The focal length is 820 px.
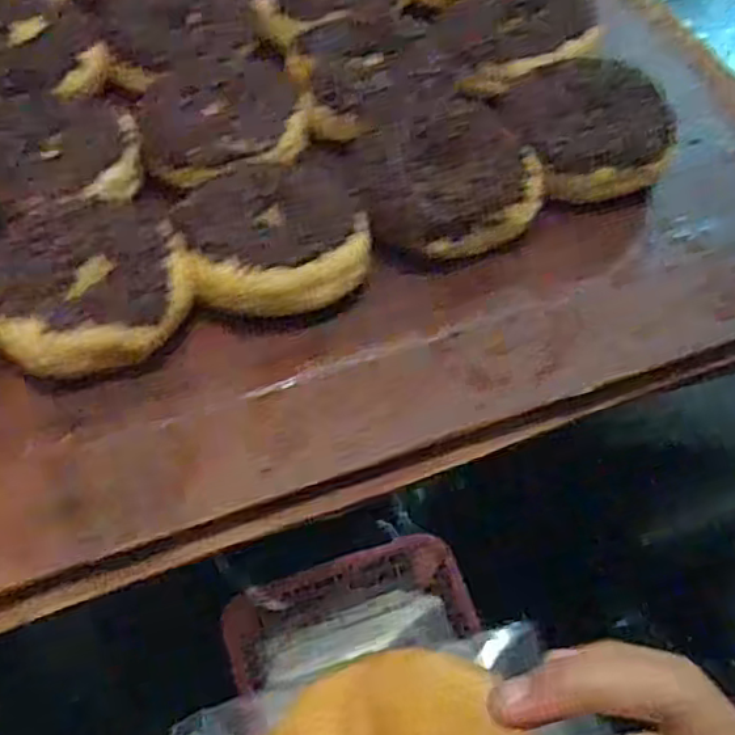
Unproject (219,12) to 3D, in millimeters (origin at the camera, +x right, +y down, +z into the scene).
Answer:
(-89, -214, 503)

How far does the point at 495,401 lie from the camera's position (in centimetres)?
37.6

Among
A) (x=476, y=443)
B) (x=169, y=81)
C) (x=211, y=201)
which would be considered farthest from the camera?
(x=169, y=81)

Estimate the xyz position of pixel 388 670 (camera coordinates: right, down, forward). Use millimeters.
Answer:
(7, 95, 256)

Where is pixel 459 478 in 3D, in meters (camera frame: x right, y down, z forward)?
(0.083, 0.101, 0.742)

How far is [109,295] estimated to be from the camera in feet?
1.22

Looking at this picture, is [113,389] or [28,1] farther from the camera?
[28,1]

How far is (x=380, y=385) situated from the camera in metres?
0.38

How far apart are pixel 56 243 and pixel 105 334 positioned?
6.3cm

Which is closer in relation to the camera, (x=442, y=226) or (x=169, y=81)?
(x=442, y=226)

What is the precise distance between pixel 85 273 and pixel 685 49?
1.260 feet

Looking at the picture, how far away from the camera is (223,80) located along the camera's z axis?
46.5cm

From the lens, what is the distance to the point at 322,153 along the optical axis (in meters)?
0.43

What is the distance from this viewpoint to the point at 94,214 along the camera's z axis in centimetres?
40.7

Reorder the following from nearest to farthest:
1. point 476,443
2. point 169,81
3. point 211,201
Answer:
point 476,443 → point 211,201 → point 169,81

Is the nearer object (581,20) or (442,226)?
(442,226)

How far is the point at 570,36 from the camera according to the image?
47.0 centimetres

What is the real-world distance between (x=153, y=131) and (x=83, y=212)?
0.06 m

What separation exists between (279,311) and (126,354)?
0.07m

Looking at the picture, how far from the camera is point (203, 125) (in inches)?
17.41

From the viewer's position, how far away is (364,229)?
400 mm

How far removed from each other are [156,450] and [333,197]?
151 millimetres

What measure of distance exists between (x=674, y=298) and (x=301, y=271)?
0.19m
